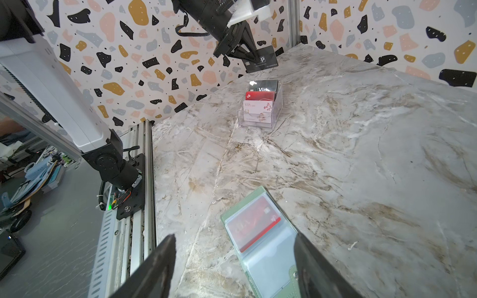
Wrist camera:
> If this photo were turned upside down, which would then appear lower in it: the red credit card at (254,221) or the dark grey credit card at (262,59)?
the dark grey credit card
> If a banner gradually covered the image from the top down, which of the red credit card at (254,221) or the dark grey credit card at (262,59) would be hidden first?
the dark grey credit card
